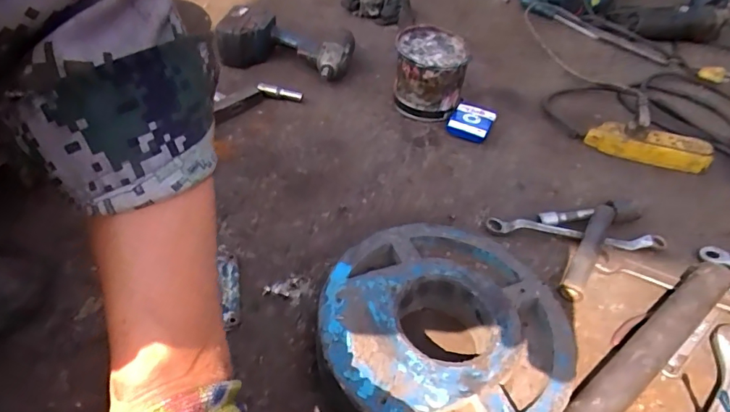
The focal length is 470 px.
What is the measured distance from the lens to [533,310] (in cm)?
47.9

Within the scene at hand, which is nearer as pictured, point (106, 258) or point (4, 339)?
point (106, 258)

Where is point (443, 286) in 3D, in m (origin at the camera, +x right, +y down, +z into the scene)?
(0.084, 0.085, 0.496)

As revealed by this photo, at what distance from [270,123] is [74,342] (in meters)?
0.432

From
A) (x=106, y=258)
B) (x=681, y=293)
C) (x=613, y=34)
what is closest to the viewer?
(x=106, y=258)

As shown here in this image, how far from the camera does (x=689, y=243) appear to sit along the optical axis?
62.0 centimetres

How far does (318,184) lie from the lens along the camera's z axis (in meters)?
0.673

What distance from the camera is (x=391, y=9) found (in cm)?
110.5

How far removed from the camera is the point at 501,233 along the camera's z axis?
0.621 m

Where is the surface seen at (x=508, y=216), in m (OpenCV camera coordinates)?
(0.195, 0.014, 0.634)

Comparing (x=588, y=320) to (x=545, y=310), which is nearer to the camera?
(x=545, y=310)

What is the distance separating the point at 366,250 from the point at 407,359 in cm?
13.1

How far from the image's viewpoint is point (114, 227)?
24.0 centimetres

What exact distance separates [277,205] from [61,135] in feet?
1.350

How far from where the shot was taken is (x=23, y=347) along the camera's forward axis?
18.33 inches

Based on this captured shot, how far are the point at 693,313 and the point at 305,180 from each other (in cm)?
49.4

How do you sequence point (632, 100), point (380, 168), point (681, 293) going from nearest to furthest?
point (681, 293) → point (380, 168) → point (632, 100)

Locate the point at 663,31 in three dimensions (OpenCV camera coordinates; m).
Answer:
(0.652, -0.380, 1.017)

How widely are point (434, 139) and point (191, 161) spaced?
1.787 ft

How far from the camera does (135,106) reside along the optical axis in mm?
233

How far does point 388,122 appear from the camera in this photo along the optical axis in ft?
2.602

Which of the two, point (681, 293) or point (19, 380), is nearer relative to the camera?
point (19, 380)

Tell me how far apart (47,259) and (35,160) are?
0.354 metres
